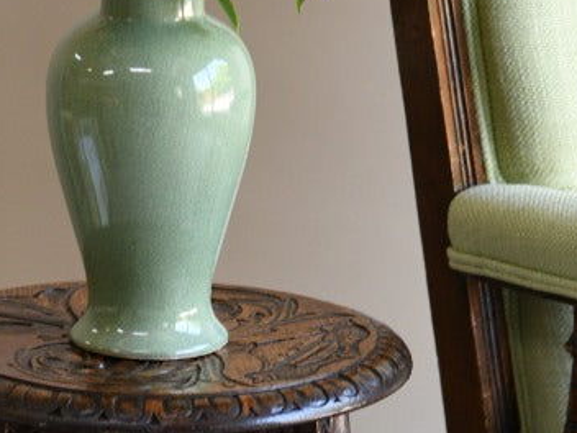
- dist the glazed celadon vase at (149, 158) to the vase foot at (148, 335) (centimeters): 11
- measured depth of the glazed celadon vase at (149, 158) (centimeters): 179
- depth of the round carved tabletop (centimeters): 177
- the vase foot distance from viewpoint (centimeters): 184
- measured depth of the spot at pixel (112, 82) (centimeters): 178
